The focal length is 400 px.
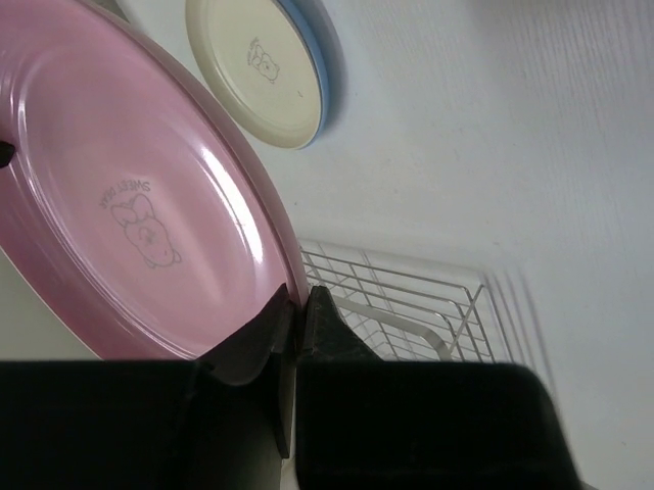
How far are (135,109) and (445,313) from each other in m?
0.48

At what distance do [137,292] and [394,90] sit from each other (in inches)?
11.02

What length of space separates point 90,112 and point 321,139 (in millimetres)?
347

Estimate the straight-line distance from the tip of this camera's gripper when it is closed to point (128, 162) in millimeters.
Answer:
96

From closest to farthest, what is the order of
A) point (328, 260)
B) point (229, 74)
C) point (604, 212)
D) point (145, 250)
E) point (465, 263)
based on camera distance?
point (145, 250)
point (604, 212)
point (465, 263)
point (229, 74)
point (328, 260)

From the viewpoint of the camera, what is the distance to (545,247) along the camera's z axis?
1.184 feet

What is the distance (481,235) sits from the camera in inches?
15.99

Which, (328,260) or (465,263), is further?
(328,260)

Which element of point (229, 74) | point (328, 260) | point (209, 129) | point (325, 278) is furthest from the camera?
point (325, 278)

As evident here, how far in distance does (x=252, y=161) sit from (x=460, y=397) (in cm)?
10.0

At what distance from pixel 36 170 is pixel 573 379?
239 millimetres

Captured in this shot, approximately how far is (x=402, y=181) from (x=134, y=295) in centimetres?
30.6

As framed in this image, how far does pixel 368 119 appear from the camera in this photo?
41.0 cm

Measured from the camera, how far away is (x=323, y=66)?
391 mm

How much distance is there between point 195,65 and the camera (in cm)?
57.4

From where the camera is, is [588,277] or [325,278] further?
[325,278]

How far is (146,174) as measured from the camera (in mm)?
169

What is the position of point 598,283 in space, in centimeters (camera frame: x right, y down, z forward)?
(24.3, 3.0, 34.6)

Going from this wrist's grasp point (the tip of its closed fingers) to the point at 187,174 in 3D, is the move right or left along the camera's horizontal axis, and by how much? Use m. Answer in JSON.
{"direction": "left", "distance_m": 0.045}

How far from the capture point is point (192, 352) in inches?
3.29

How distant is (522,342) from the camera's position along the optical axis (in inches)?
18.55

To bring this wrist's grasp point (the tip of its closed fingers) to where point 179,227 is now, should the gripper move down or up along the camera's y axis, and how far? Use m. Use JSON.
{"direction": "up", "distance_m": 0.026}

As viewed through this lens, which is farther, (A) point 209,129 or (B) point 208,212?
(B) point 208,212

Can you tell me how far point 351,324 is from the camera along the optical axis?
0.10 meters

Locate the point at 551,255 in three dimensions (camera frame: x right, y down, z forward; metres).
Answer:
(0.211, 0.006, 0.362)

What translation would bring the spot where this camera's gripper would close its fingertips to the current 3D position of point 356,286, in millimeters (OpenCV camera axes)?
(67, 46, 527)

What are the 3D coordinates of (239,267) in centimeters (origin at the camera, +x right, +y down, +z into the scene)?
(-3.3, 0.8, 16.7)
